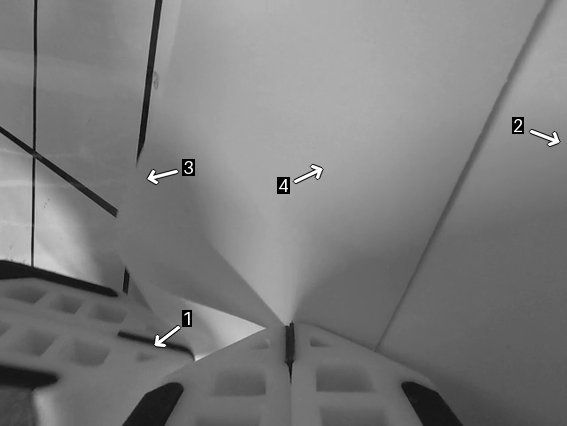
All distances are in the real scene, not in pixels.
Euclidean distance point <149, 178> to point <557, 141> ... 4.6 inches
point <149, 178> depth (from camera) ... 5.0 inches
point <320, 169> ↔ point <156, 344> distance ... 2.6 inches
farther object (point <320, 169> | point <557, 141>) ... Point <320, 169>
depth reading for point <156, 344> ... 3.9 inches
